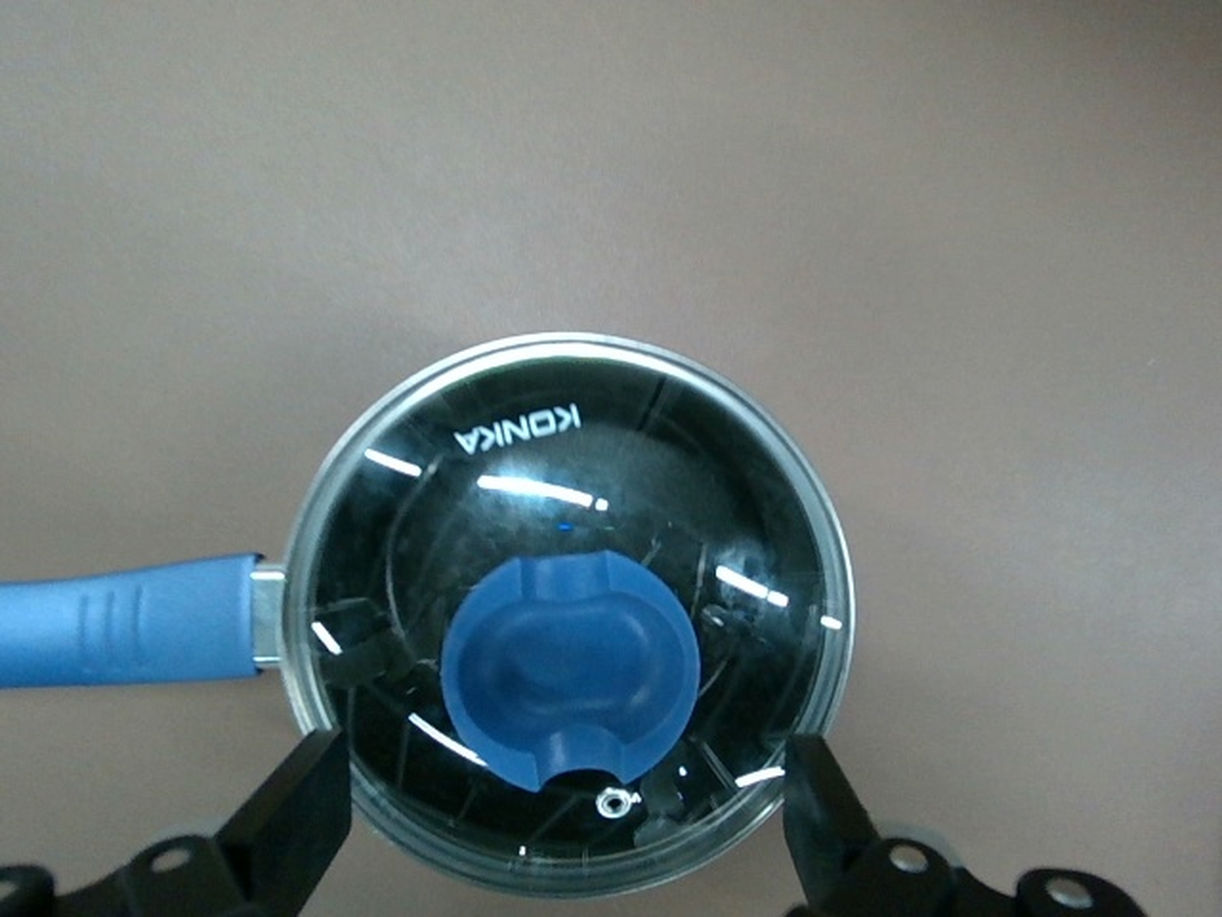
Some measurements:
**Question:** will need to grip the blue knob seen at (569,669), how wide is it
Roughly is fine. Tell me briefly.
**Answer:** About 6 cm across.

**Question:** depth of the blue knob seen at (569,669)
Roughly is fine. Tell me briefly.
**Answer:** The blue knob seen at (569,669) sits about 18 cm away.

